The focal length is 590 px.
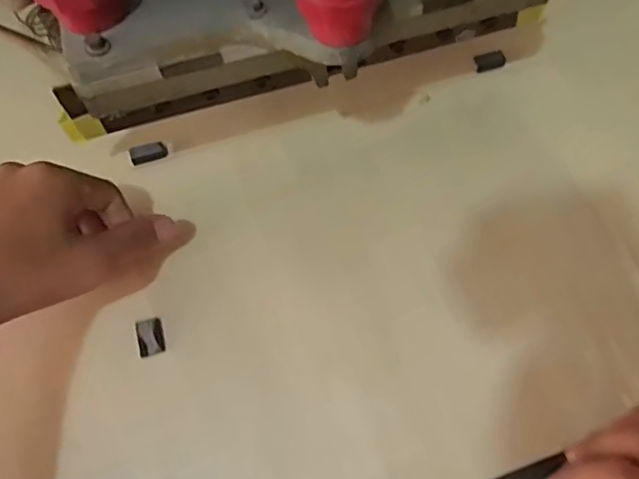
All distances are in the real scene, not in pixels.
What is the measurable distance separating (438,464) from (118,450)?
17.7 centimetres

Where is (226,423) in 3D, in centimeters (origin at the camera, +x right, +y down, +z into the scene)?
(-5.3, 10.6, 34.7)

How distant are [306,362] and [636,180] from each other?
9.86 inches

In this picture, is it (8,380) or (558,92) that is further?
(558,92)

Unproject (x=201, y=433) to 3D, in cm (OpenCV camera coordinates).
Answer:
(-6.6, 11.1, 34.4)

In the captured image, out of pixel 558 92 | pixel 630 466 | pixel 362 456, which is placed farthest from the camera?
pixel 558 92

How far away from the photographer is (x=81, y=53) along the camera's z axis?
0.972 feet

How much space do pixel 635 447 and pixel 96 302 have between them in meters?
0.313

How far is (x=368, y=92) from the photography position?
0.440 m

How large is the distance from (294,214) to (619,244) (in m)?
0.214

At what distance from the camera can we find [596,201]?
37.6 centimetres

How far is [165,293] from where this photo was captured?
0.382m

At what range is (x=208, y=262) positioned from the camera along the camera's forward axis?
38.9 cm

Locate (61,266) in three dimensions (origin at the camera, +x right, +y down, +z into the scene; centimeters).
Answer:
(-13.0, 1.4, 31.3)

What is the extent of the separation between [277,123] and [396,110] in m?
0.089

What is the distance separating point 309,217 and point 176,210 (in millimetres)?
92

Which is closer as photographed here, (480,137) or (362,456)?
(362,456)

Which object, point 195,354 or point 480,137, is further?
point 480,137

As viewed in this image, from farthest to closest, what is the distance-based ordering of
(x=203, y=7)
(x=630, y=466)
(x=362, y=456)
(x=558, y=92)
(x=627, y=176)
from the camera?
(x=558, y=92), (x=627, y=176), (x=362, y=456), (x=203, y=7), (x=630, y=466)

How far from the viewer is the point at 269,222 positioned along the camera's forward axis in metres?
0.395

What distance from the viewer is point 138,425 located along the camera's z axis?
34.4 cm

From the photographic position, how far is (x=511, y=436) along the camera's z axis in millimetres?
322

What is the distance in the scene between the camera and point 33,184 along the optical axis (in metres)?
0.325
